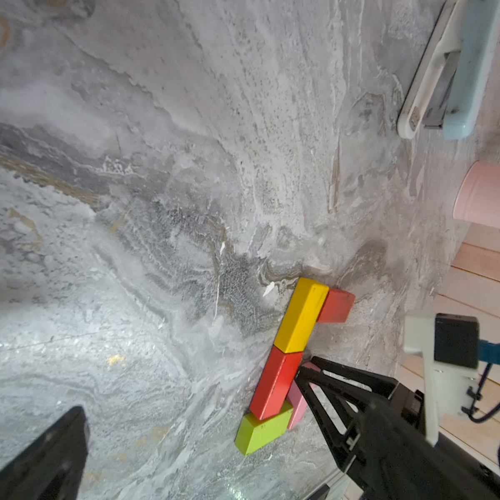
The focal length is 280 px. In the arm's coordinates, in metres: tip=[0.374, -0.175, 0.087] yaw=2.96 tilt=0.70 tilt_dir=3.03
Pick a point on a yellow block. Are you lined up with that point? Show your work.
Yellow block: pixel (309, 294)
Going straight down, the gripper lands at: (138, 315)
Error right in the picture ≈ 0.131 m
Error up in the picture ≈ -0.033 m, after correcting for the viewing angle (in raw pixels, the point is above the landing spot)
Picture right, in the arm's axes = (cos(yaw), sin(yaw)) = (cos(2.96), sin(2.96)) = (-0.984, 0.181)
Picture up, in the arm's axes = (-sin(yaw), cos(yaw)) = (-0.181, -0.984)
Move = error right × picture right + error up × picture up = 0.131 × (-0.984, 0.181) + (-0.033) × (-0.181, -0.984) = (-0.123, 0.056) m
Goal = tip + move = (0.374, -0.175) + (-0.123, 0.056) = (0.251, -0.119) m
Distance to move = √((-0.123)² + 0.056²) = 0.135 m
Lined up (within 0.02 m)? 0.135 ≥ 0.02, so no
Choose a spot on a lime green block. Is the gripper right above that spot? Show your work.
Lime green block: pixel (256, 433)
Going straight down, the gripper lands at: (138, 315)
Error right in the picture ≈ 0.082 m
Error up in the picture ≈ -0.146 m
Picture right, in the arm's axes = (cos(yaw), sin(yaw)) = (cos(2.96), sin(2.96)) = (-0.984, 0.181)
Picture up, in the arm's axes = (-sin(yaw), cos(yaw)) = (-0.181, -0.984)
Move = error right × picture right + error up × picture up = 0.082 × (-0.984, 0.181) + (-0.146) × (-0.181, -0.984) = (-0.054, 0.159) m
Goal = tip + move = (0.374, -0.175) + (-0.054, 0.159) = (0.320, -0.016) m
Distance to move = √((-0.054)² + 0.159²) = 0.168 m
Lined up (within 0.02 m)? 0.168 ≥ 0.02, so no
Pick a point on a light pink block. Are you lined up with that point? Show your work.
Light pink block: pixel (296, 398)
Going straight down, the gripper lands at: (138, 315)
Error right in the picture ≈ 0.138 m
Error up in the picture ≈ -0.150 m
Picture right, in the arm's axes = (cos(yaw), sin(yaw)) = (cos(2.96), sin(2.96)) = (-0.984, 0.181)
Picture up, in the arm's axes = (-sin(yaw), cos(yaw)) = (-0.181, -0.984)
Move = error right × picture right + error up × picture up = 0.138 × (-0.984, 0.181) + (-0.150) × (-0.181, -0.984) = (-0.109, 0.173) m
Goal = tip + move = (0.374, -0.175) + (-0.109, 0.173) = (0.265, -0.002) m
Distance to move = √((-0.109)² + 0.173²) = 0.204 m
Lined up (within 0.02 m)? 0.204 ≥ 0.02, so no
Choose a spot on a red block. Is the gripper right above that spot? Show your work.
Red block: pixel (281, 367)
Going straight down, the gripper lands at: (138, 315)
Error right in the picture ≈ 0.106 m
Error up in the picture ≈ -0.089 m
Picture right, in the arm's axes = (cos(yaw), sin(yaw)) = (cos(2.96), sin(2.96)) = (-0.984, 0.181)
Picture up, in the arm's axes = (-sin(yaw), cos(yaw)) = (-0.181, -0.984)
Move = error right × picture right + error up × picture up = 0.106 × (-0.984, 0.181) + (-0.089) × (-0.181, -0.984) = (-0.088, 0.107) m
Goal = tip + move = (0.374, -0.175) + (-0.088, 0.107) = (0.286, -0.068) m
Distance to move = √((-0.088)² + 0.107²) = 0.139 m
Lined up (within 0.02 m)? 0.139 ≥ 0.02, so no
